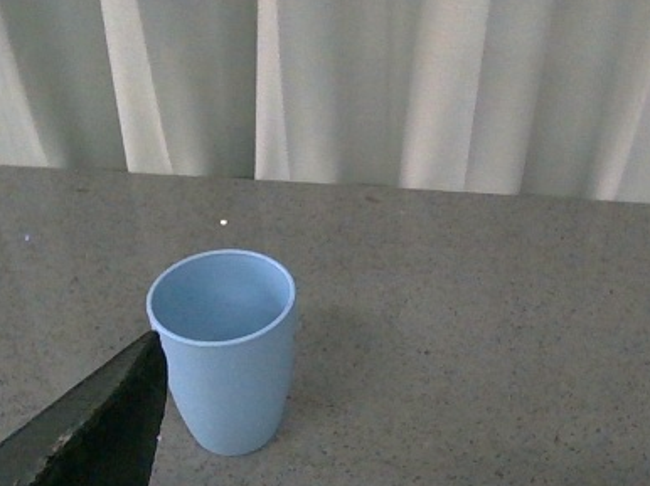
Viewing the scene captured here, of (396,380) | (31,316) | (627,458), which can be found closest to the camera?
(627,458)

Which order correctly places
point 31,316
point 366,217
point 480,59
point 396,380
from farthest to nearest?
point 366,217, point 480,59, point 31,316, point 396,380

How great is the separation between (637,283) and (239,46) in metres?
0.41

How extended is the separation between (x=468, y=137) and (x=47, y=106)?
412mm

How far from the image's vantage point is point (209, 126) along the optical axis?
26.57 inches

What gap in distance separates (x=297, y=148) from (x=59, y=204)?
233 mm

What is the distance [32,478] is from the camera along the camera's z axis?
72 millimetres

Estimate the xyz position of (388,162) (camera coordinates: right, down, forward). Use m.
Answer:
(0.065, -0.083, 0.681)

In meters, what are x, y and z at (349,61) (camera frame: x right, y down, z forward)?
(0.023, -0.167, 0.610)

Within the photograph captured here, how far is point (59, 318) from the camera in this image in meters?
0.52

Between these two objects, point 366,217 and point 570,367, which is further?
point 366,217

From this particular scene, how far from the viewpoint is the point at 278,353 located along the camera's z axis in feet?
1.20

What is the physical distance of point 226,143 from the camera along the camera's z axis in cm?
69.7

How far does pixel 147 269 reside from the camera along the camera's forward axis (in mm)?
565

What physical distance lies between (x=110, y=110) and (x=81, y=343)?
284 mm

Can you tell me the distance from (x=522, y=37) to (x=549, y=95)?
70mm

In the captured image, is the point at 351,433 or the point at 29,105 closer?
the point at 351,433

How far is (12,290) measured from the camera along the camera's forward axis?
1.791ft

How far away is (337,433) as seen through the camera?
41.8cm

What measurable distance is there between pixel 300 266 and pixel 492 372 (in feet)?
0.62

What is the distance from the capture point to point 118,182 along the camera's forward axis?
2.283 ft

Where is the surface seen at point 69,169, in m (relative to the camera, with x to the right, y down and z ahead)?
(-0.267, -0.078, 0.723)

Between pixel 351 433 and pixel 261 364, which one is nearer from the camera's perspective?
pixel 261 364
